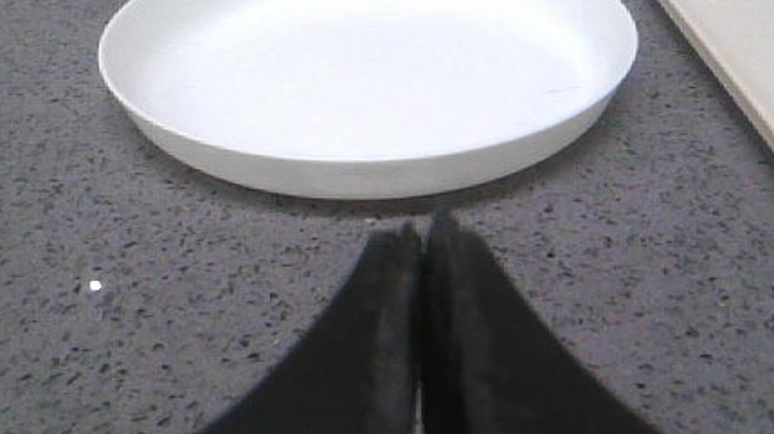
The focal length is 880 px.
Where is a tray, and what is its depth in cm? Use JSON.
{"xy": [344, 65], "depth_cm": 32.7}
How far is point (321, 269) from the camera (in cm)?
22.4
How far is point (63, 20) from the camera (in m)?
0.367
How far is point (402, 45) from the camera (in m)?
0.342
